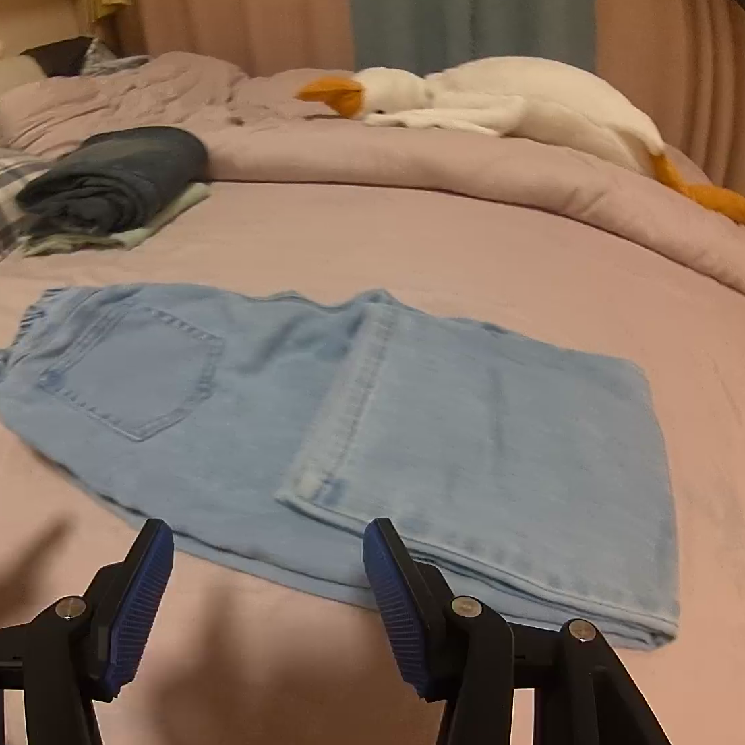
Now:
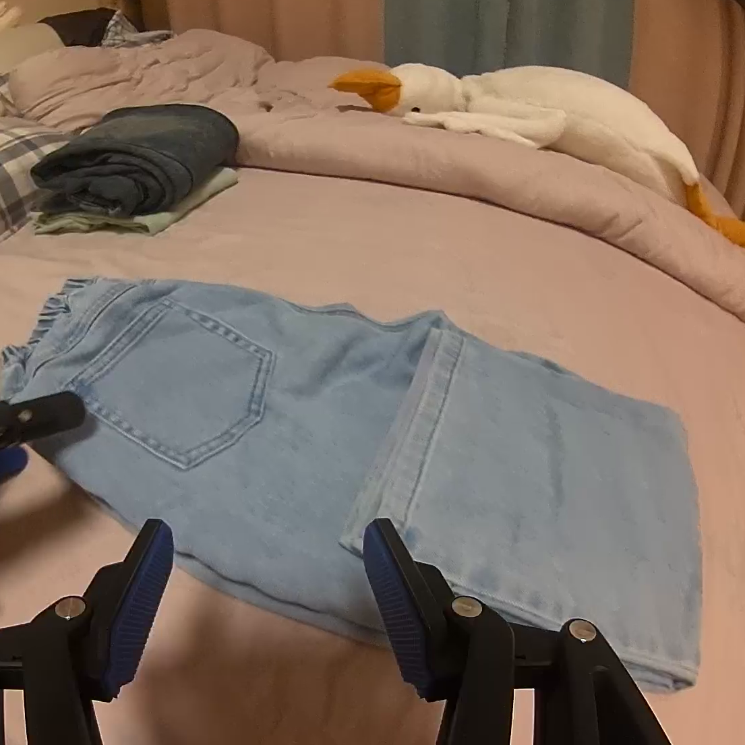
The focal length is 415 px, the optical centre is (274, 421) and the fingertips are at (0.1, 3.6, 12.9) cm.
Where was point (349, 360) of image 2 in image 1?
[294, 340]
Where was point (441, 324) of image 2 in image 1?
[380, 300]
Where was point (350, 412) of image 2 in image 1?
[292, 385]
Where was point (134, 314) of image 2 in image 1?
[99, 313]
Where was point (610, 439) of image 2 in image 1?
[558, 393]
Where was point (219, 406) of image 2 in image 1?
[173, 387]
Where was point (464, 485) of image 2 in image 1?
[398, 440]
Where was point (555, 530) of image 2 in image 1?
[496, 481]
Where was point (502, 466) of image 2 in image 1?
[438, 421]
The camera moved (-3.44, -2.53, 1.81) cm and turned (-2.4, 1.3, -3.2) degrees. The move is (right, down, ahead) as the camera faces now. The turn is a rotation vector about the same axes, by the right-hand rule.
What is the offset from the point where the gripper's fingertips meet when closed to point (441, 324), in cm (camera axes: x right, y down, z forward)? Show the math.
Same point in image 1: (380, 300)
Lens distortion: too large to triangulate
Estimated depth ≈ 23.3 cm
Right of the camera ≈ 10.2 cm
Down from the camera ≈ -5.9 cm
Offset = (right, down, depth) - fingertips = (10.2, -5.9, 23.3) - (0.1, 3.6, 12.9) = (10.1, -9.5, 10.4) cm
Between the fingers? no
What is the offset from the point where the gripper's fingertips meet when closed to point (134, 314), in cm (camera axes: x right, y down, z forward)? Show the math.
Same point in image 1: (99, 313)
Lens distortion: too large to triangulate
Estimated depth ≈ 21.3 cm
Right of the camera ≈ -7.7 cm
Down from the camera ≈ -5.9 cm
Offset = (right, down, depth) - fingertips = (-7.7, -5.9, 21.3) - (0.1, 3.6, 12.9) = (-7.8, -9.5, 8.4) cm
Between the fingers? no
